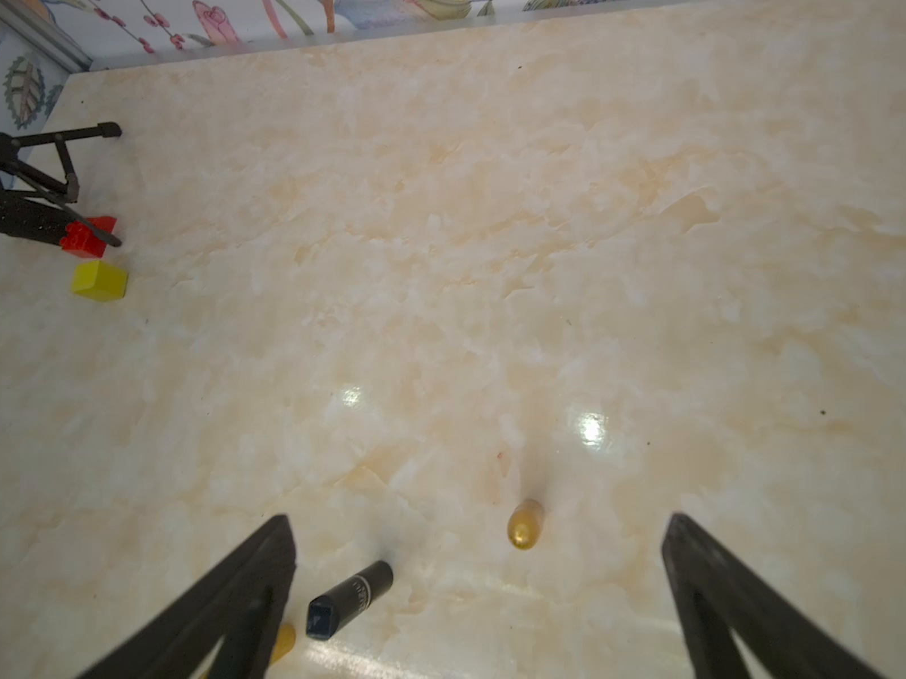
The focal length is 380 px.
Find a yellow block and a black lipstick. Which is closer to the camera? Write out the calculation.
Yellow block: at (99, 280), depth ≈ 38.6 cm
Black lipstick: at (350, 598), depth ≈ 22.4 cm
Comparison: 22.4 < 38.6
Closer: black lipstick
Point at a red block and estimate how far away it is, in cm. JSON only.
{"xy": [89, 235], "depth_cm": 41.6}
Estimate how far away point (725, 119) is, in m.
0.326
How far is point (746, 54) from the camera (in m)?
0.340
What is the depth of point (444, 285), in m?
0.335
